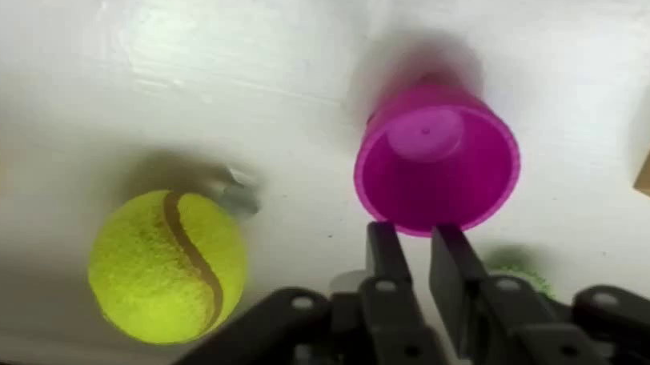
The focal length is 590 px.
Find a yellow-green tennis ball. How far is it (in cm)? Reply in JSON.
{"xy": [167, 266], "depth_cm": 21.9}
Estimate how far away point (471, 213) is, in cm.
22.6
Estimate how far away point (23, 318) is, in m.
0.322
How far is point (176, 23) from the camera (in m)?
0.217
